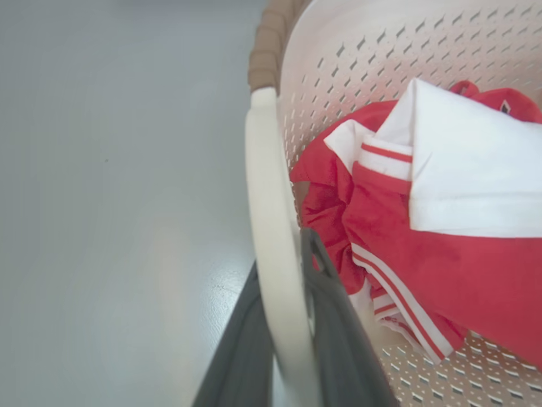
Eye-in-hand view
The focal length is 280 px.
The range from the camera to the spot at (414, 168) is 14.2 cm.
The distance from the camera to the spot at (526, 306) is 13.0 cm.
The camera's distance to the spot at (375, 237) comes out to 16.2 cm.
